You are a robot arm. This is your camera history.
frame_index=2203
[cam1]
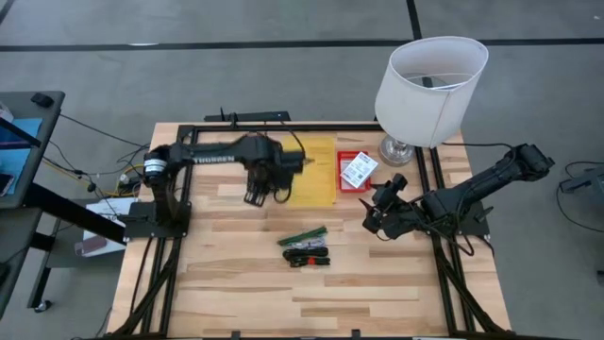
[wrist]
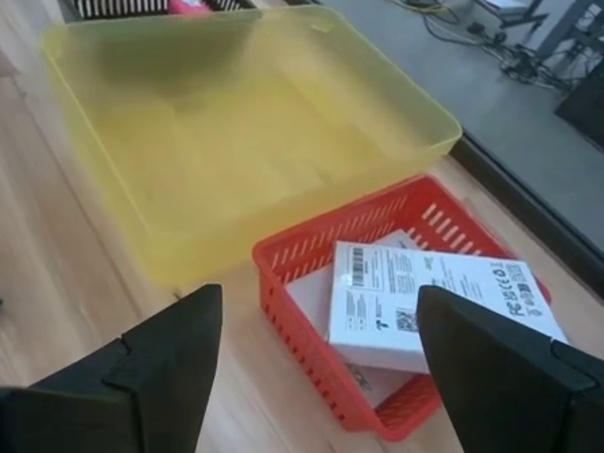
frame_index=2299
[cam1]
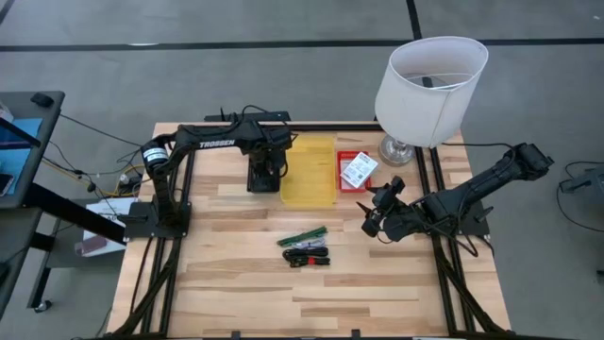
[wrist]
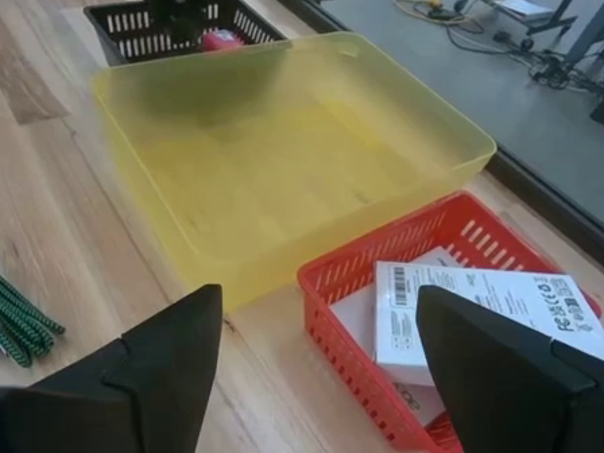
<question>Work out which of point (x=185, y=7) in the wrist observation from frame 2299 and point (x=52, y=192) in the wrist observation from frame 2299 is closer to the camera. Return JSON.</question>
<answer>{"estimate": "point (x=52, y=192) in the wrist observation from frame 2299"}</answer>
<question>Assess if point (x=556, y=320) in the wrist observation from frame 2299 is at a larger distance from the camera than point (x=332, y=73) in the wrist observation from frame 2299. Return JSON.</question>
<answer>{"estimate": false}</answer>
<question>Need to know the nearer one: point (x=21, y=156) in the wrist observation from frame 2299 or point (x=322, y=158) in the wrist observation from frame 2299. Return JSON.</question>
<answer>{"estimate": "point (x=21, y=156) in the wrist observation from frame 2299"}</answer>
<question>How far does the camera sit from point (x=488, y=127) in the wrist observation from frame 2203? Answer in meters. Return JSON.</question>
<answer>{"estimate_m": 2.247}</answer>
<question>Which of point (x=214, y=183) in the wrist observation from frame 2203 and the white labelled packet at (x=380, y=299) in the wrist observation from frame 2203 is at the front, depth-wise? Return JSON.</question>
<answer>{"estimate": "white labelled packet at (x=380, y=299) in the wrist observation from frame 2203"}</answer>
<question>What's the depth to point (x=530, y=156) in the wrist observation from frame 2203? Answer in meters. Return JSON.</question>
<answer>{"estimate_m": 2.187}</answer>
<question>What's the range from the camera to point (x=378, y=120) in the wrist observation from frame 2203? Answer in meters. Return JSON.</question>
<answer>{"estimate_m": 0.400}</answer>
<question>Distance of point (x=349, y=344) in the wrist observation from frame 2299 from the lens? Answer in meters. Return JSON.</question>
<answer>{"estimate_m": 0.217}</answer>
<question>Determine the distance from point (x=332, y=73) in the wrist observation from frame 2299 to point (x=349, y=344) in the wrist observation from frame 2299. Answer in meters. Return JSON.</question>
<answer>{"estimate_m": 0.300}</answer>
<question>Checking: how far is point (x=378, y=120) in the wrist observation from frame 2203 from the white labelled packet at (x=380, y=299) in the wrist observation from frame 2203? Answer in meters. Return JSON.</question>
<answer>{"estimate_m": 0.216}</answer>
